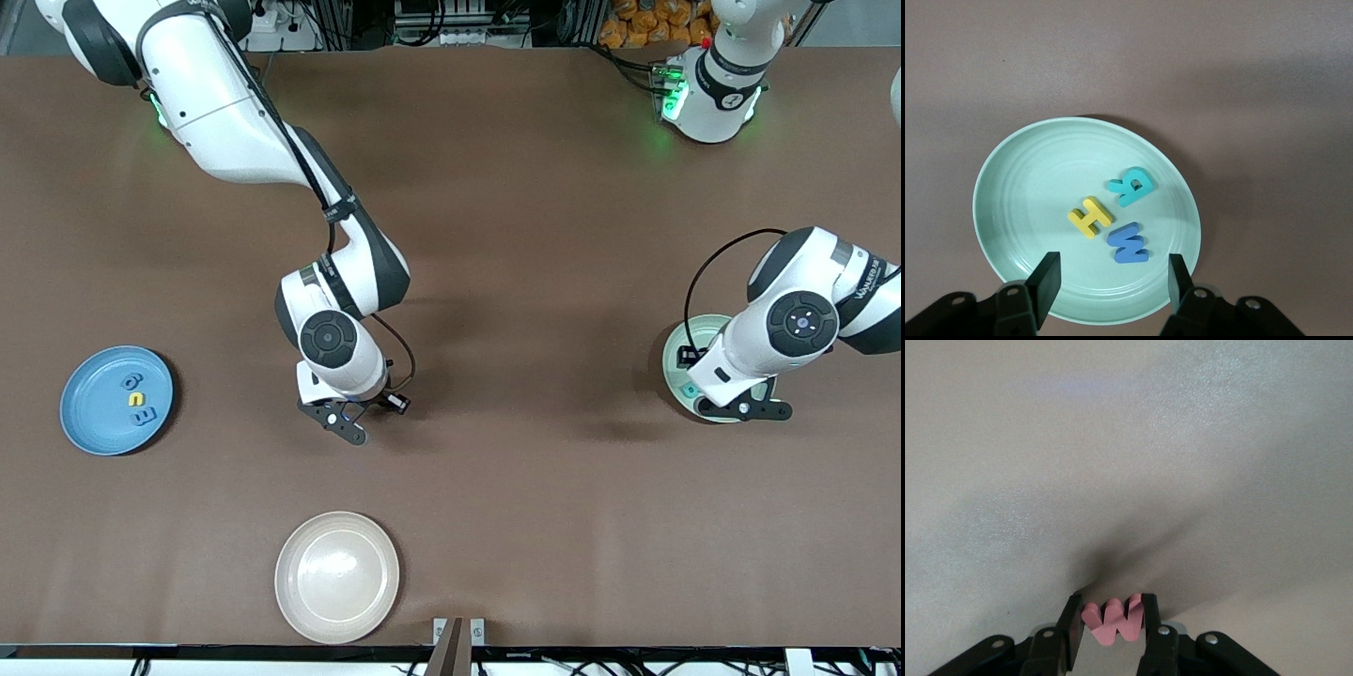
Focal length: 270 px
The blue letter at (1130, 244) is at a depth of 24.6 cm.
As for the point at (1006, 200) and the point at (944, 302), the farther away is the point at (1006, 200).
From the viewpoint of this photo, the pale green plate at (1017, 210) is 25.8 cm away.
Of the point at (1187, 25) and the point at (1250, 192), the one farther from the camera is the point at (1250, 192).
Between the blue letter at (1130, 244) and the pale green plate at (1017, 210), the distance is 11.3 cm.
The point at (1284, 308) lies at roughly 26.1 cm from the camera.
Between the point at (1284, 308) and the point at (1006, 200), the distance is 28.6 cm.
